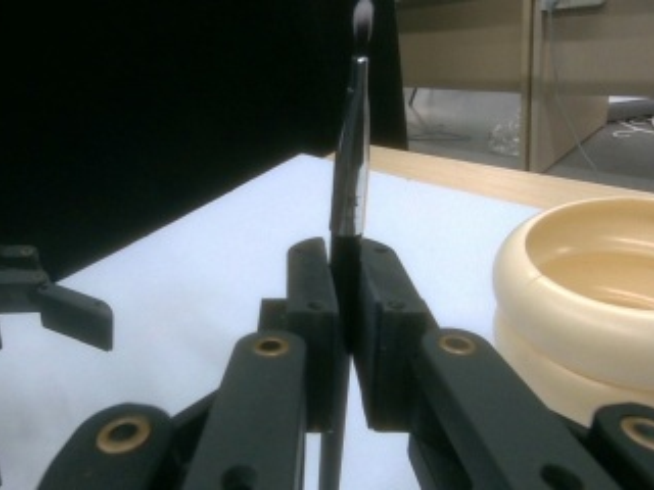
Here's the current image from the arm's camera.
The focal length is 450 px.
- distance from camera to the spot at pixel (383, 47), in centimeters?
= 128.4
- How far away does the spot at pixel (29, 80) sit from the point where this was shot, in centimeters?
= 69.8
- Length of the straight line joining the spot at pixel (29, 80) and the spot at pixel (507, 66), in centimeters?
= 147.9
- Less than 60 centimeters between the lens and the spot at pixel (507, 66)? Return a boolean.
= false
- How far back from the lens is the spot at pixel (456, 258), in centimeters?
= 36.6
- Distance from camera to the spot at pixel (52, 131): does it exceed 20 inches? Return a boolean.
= true
